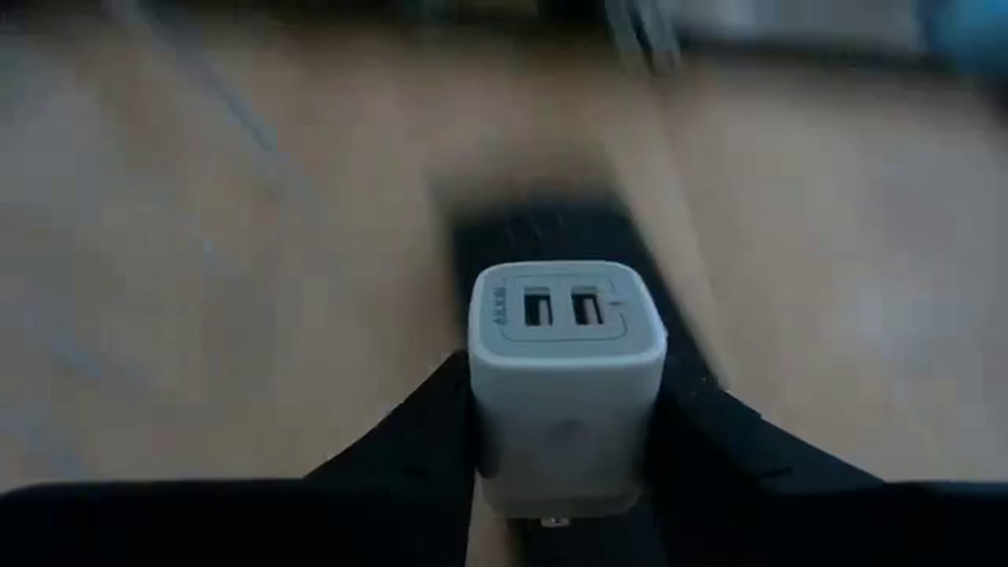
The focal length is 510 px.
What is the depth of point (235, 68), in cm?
34.0
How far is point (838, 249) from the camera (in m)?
0.30
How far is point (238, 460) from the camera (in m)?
0.19
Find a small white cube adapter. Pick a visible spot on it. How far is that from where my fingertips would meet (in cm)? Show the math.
Where the fingertips would meet: at (558, 372), depth: about 10.9 cm
Small white cube adapter: at (569, 386), depth: about 7.9 cm
Forward = object depth - fingertip depth = 7.9 - 10.9 = -3.0 cm
Right of the fingertips: about -0.1 cm
Down from the fingertips: about -0.3 cm
Total distance = sqrt(forward^2 + right^2 + down^2) = sqrt((-3.0)^2 + (-0.1)^2 + (-0.3)^2) = 3.0 cm
